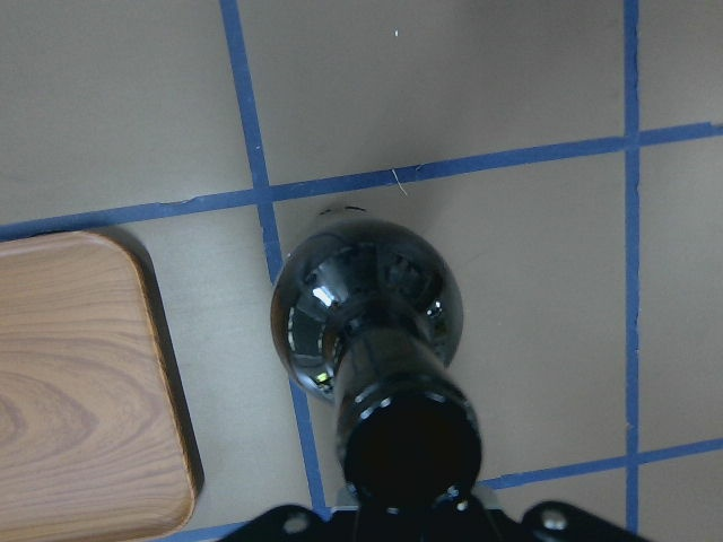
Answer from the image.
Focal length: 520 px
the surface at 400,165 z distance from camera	33 centimetres
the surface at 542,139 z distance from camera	34 centimetres
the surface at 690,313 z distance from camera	37 centimetres
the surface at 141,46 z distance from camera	31 centimetres
